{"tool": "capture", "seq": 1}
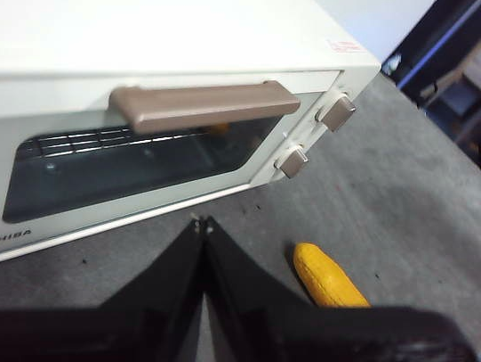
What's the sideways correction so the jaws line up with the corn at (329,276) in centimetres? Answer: Right by 12.6 centimetres.
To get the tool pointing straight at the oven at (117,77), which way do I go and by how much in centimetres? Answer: Left by 4.4 centimetres; up by 3.2 centimetres.
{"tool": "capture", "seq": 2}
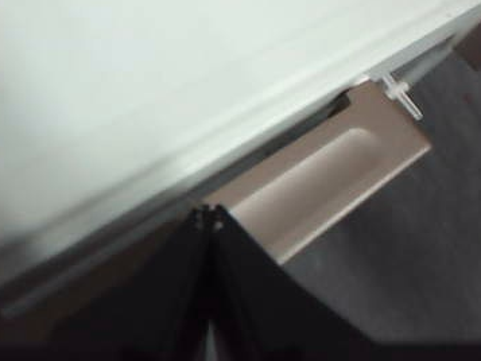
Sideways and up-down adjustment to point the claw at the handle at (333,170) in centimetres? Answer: Right by 3.2 centimetres; up by 0.2 centimetres.
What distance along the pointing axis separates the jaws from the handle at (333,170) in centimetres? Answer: 2.4 centimetres.
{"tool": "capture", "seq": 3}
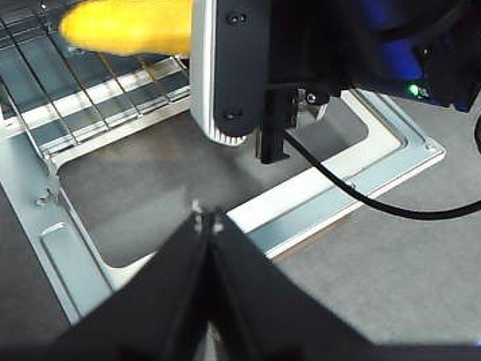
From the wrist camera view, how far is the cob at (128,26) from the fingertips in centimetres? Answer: 24.6 centimetres.
